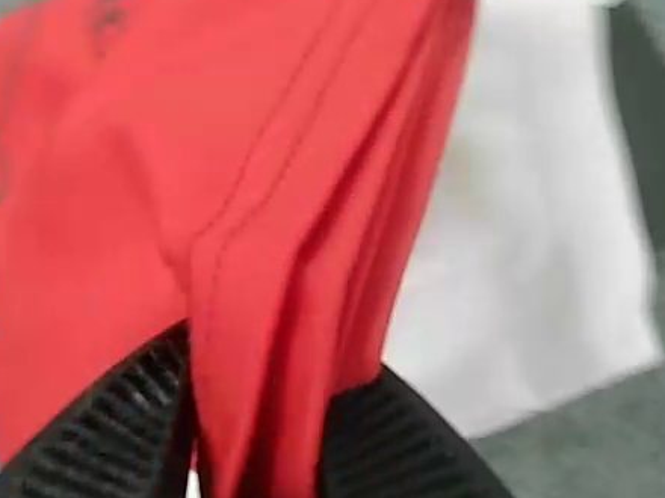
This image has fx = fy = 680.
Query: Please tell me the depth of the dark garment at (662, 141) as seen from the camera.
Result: 25.3 centimeters
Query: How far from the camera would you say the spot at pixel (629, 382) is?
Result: 26.0 centimeters
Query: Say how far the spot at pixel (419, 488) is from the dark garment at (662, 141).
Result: 20.6 centimeters
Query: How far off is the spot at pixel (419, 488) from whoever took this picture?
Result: 9.0 centimeters
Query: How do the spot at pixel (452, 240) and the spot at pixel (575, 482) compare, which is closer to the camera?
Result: the spot at pixel (452, 240)
